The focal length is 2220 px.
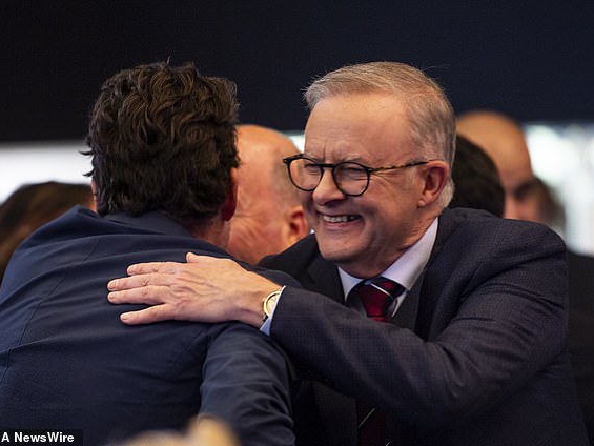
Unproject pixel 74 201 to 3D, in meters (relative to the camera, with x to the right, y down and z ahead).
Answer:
(-0.65, -0.06, 6.47)

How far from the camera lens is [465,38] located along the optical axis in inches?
537

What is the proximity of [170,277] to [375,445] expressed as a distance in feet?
2.46

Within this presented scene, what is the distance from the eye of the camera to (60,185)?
6621 millimetres

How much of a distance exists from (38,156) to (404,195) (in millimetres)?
9805

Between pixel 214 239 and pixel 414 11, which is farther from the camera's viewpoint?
pixel 414 11

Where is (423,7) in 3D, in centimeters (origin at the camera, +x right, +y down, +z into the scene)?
(78, -133, 1370)

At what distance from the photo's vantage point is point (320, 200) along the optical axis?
503 centimetres

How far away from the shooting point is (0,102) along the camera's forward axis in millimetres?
14235

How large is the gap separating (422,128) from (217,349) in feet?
4.00

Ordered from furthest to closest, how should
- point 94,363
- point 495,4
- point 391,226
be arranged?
point 495,4, point 391,226, point 94,363

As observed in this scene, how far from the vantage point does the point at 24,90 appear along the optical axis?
46.5 ft

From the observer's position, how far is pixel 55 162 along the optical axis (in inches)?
581

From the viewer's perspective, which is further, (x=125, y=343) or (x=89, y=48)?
(x=89, y=48)

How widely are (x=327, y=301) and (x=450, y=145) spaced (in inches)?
38.9

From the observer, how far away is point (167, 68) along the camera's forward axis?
15.4 ft

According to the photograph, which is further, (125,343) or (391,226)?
(391,226)

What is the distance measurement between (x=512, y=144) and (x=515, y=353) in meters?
4.88

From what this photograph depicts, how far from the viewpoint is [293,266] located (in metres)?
5.58

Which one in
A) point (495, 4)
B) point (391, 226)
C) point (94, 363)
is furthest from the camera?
point (495, 4)

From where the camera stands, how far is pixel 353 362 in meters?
4.36

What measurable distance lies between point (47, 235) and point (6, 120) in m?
9.86

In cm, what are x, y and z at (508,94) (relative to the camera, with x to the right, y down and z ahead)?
(131, -80, 1382)
